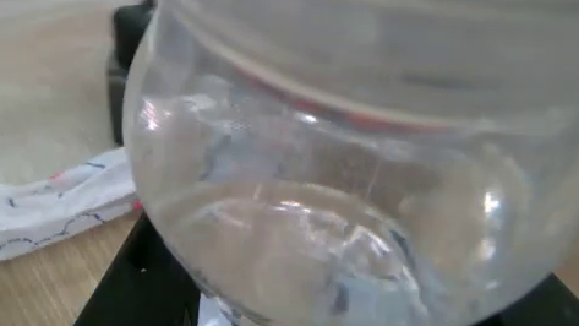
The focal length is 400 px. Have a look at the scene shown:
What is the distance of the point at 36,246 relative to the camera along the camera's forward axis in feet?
1.02

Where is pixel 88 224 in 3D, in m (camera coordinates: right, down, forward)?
(-0.169, 0.052, 0.327)

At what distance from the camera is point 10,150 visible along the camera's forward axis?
369mm

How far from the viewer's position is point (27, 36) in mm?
358

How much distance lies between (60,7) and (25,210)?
19.1 cm

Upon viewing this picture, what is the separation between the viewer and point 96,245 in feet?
1.14

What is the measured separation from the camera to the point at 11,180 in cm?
35.6

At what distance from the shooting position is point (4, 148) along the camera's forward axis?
0.37 m

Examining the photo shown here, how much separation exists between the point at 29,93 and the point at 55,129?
0.04 m

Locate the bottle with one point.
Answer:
[370, 191]

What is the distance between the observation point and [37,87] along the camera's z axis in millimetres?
386

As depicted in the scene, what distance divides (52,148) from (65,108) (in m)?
0.05

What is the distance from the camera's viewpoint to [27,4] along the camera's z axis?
1.120 feet

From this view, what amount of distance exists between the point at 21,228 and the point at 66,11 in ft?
0.67

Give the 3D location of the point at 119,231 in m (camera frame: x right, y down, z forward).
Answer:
(-0.156, 0.062, 0.358)
